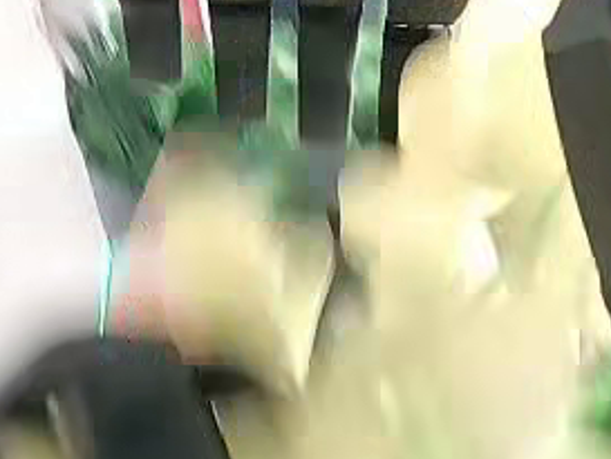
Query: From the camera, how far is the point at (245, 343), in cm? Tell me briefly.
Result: The point at (245, 343) appears at a camera distance of 13.0 centimetres.
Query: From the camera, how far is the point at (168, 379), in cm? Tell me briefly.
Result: The point at (168, 379) appears at a camera distance of 10.6 centimetres.
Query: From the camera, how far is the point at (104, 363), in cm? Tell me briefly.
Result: The point at (104, 363) appears at a camera distance of 10.3 centimetres.
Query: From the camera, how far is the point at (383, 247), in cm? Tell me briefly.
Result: The point at (383, 247) appears at a camera distance of 13.2 centimetres.
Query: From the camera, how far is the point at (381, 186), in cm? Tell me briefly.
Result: The point at (381, 186) appears at a camera distance of 13.8 centimetres.
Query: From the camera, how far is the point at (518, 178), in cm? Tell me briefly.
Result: The point at (518, 178) appears at a camera distance of 12.3 centimetres.
